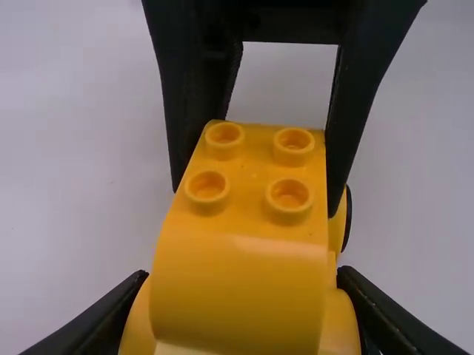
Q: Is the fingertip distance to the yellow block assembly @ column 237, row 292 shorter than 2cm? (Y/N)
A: N
